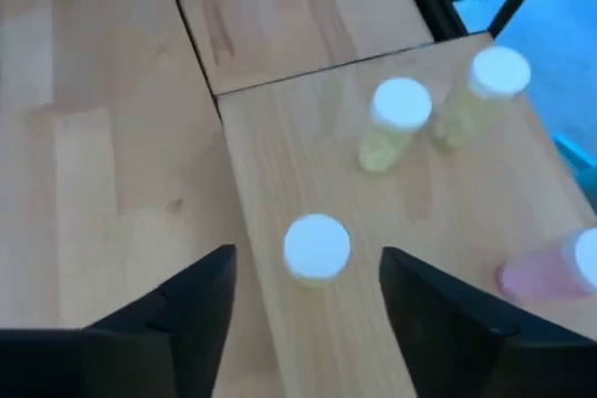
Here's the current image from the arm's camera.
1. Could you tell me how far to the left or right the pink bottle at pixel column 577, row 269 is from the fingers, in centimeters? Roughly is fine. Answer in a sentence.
Measured left/right from the fingertips, the pink bottle at pixel column 577, row 269 sits 11 cm right.
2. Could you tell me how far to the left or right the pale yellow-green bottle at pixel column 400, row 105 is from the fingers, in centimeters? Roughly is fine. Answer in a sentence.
Measured left/right from the fingertips, the pale yellow-green bottle at pixel column 400, row 105 sits 5 cm right.
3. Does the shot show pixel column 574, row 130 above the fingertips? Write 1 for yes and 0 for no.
1.
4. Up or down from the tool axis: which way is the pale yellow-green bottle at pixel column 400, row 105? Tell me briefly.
Move the gripper up.
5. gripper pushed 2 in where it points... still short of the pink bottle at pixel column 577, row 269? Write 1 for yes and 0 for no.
0
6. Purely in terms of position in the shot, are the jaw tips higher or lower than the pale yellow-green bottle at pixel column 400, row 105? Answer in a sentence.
The jaw tips are lower in the shot.
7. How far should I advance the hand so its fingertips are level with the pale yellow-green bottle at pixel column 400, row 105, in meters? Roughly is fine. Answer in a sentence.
The forward distance from the fingertips along the tool axis to the pale yellow-green bottle at pixel column 400, row 105 is 0.07 m.
